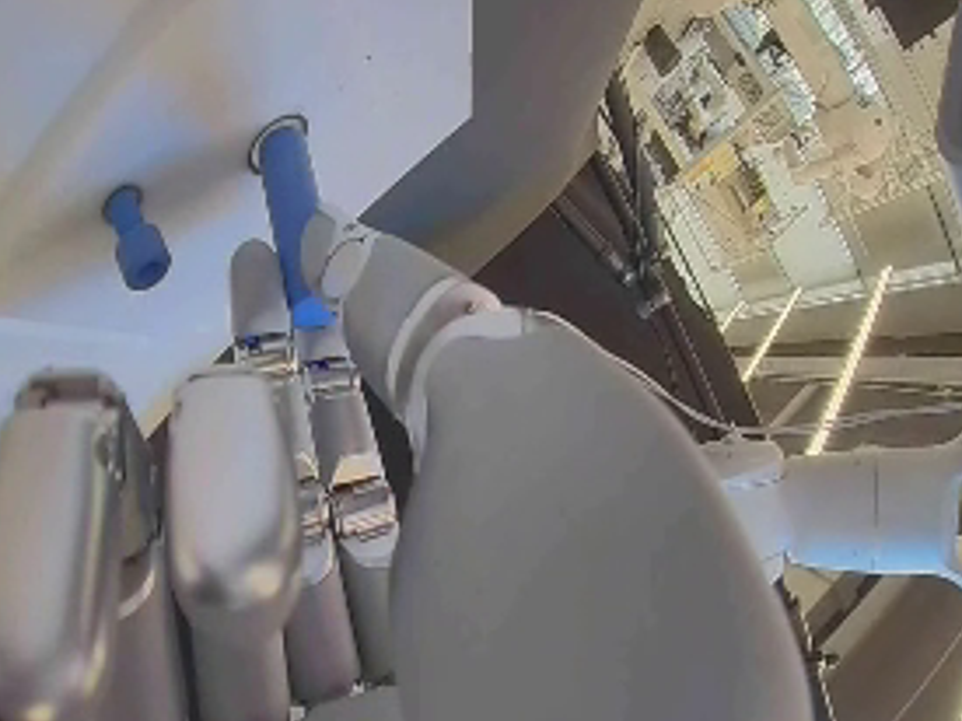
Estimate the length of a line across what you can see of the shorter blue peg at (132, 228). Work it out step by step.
Actual size ≈ 2.5 cm
Opposite edges: (118, 185), (152, 285)
Apparent size = √((152 − 118)² + (285 − 185)²) = 106 px
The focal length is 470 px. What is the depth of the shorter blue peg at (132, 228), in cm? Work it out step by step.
Depth = focal length × actual size ÷ apparent size = 470 × 2.5 ÷ 106 = 11.1 cm
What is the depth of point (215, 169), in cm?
13.1
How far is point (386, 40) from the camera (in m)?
0.144
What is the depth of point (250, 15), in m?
0.097
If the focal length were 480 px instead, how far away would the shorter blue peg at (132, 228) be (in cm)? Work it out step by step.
Depth = focal length × actual size ÷ apparent size = 480 × 2.5 ÷ 106 = 11.3 cm
